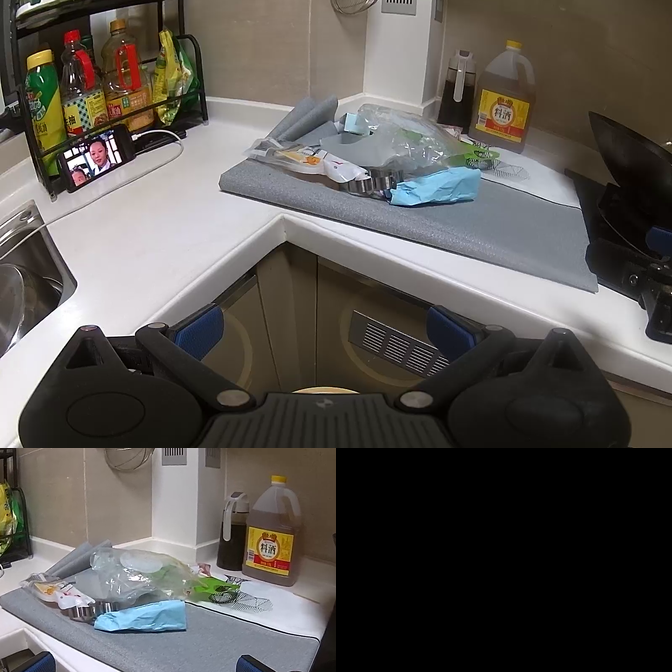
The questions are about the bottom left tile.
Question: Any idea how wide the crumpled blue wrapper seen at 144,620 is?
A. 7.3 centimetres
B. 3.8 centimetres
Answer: B. 3.8 centimetres

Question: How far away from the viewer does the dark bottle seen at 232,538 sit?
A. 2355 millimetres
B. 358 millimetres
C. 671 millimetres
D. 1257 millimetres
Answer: C. 671 millimetres

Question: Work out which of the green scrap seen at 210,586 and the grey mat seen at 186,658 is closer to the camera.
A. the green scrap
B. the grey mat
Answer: B. the grey mat

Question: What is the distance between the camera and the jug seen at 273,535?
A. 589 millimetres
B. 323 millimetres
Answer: A. 589 millimetres

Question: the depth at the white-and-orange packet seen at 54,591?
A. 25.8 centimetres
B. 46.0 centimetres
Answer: B. 46.0 centimetres

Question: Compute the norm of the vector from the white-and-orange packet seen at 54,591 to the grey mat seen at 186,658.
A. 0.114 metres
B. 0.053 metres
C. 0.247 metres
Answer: C. 0.247 metres

